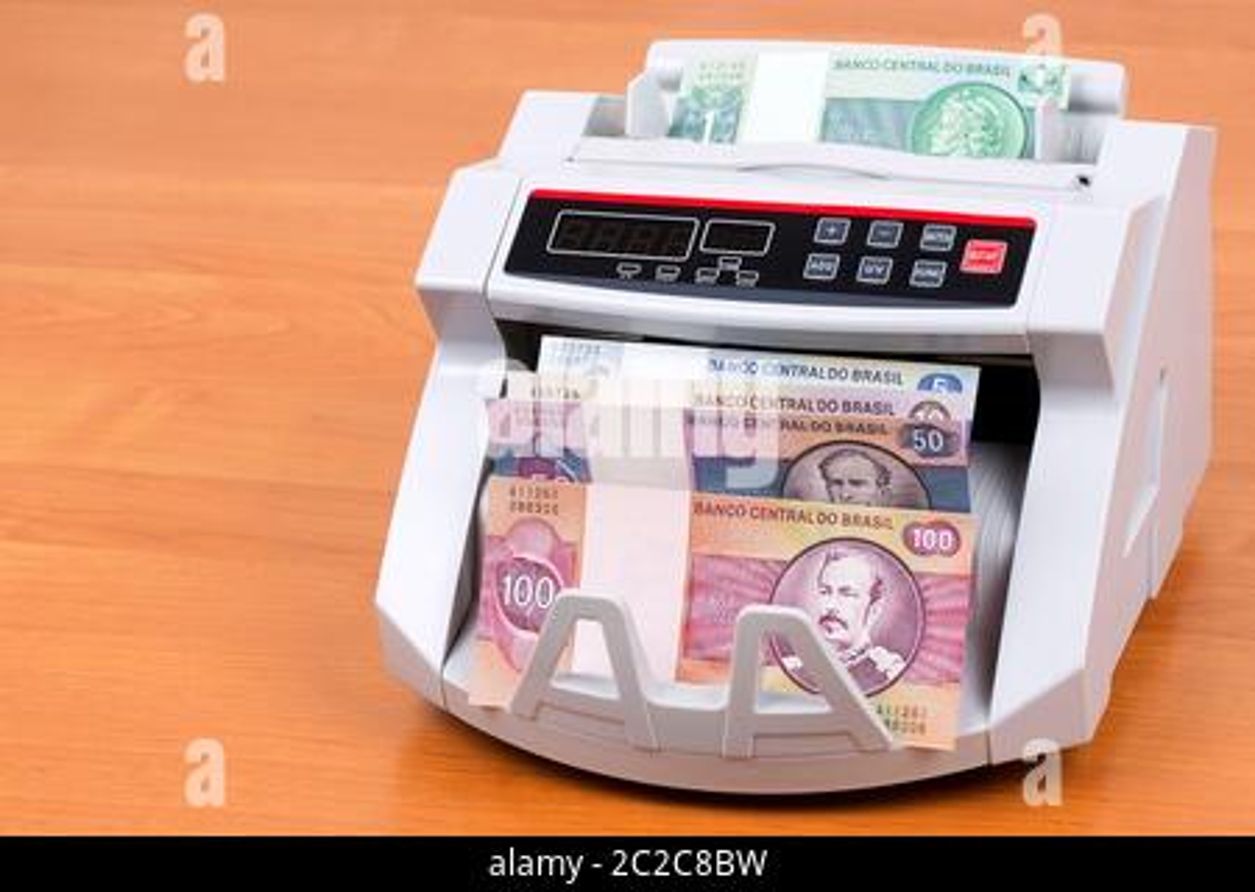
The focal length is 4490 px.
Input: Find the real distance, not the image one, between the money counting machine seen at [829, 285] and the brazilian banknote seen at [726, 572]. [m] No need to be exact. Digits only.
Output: 0.1
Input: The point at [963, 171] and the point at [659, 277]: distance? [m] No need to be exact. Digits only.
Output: 0.1
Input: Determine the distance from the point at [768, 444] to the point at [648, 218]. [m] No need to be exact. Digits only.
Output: 0.1
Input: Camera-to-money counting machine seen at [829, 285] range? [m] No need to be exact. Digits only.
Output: 1.4
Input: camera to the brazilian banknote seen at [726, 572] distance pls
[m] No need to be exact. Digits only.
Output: 1.4
